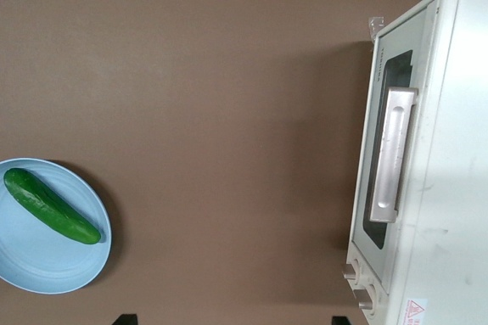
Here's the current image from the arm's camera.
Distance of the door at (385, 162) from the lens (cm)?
32.6 cm
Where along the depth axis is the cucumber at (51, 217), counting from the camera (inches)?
19.6 in
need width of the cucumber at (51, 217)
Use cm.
4.2 cm
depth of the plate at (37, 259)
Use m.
0.551 m
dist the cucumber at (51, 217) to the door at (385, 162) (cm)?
48.2 cm
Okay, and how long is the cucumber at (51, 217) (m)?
0.161 m
